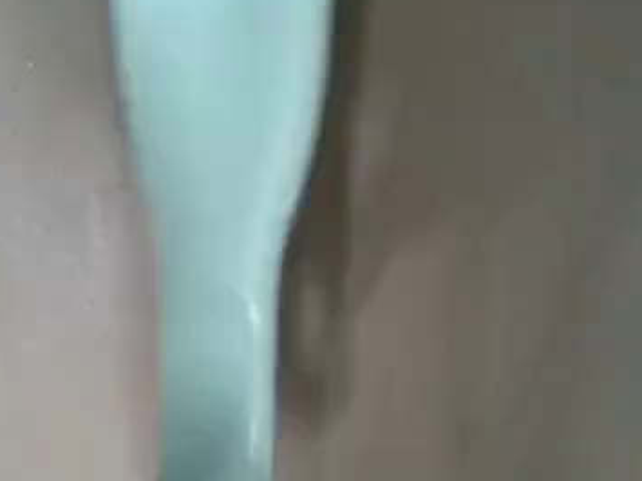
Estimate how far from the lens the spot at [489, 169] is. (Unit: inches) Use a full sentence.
The image puts the spot at [489, 169] at a depth of 7.4 inches.
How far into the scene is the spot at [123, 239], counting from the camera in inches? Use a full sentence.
The spot at [123, 239] has a depth from the camera of 7.5 inches.
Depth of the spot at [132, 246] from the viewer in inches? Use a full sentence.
From the lens, the spot at [132, 246] is about 7.5 inches away.
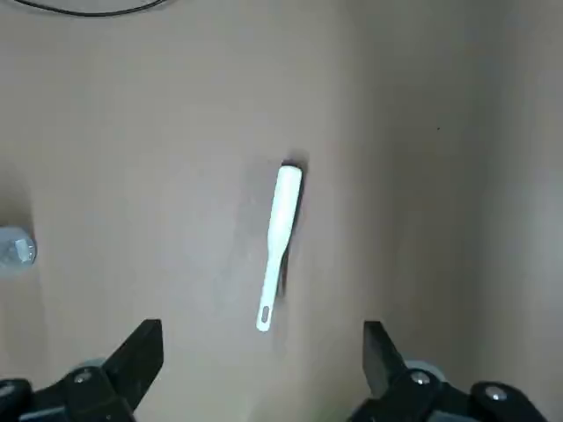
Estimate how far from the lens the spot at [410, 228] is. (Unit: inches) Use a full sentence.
The image puts the spot at [410, 228] at a depth of 24.0 inches.
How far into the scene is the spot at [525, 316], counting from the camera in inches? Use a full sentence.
The spot at [525, 316] has a depth from the camera of 24.6 inches.
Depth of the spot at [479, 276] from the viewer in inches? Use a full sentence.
From the lens, the spot at [479, 276] is about 24.4 inches away.
